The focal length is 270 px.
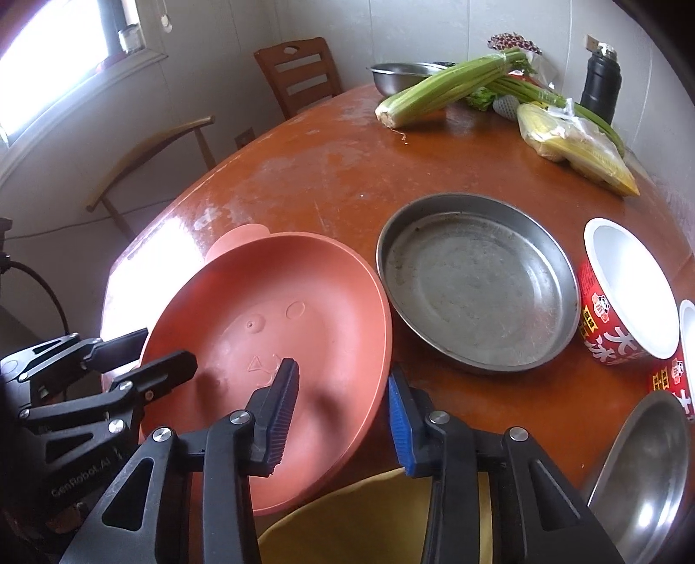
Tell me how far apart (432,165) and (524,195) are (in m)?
0.10

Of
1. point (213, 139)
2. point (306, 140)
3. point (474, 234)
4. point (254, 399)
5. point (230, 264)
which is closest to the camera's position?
point (254, 399)

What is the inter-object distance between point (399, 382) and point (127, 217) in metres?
0.96

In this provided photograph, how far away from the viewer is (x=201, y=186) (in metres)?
0.27

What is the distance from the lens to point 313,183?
0.781ft

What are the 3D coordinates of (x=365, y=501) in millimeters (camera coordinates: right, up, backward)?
(9, -80, -83)

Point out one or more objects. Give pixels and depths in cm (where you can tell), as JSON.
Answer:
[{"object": "black flask", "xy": [602, 83]}, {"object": "steel basin", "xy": [400, 76], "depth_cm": 31.8}, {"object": "red bowl", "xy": [626, 294]}, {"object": "steel pan", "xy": [478, 282], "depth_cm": 15.8}, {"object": "yellow plate", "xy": [361, 519], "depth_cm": 8.4}, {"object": "steel bowl", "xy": [647, 468]}]

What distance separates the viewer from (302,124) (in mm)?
342

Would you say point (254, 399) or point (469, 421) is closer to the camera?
point (254, 399)

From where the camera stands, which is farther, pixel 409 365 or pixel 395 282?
pixel 395 282

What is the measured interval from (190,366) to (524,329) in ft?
0.65

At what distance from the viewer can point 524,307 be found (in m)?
0.14

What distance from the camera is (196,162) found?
798 millimetres

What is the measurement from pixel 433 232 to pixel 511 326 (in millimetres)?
87

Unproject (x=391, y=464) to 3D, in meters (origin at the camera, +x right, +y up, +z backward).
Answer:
(0.023, -0.080, -0.109)

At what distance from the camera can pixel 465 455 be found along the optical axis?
0.191 ft

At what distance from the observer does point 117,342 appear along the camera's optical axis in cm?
11.9

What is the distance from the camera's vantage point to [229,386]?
0.438ft
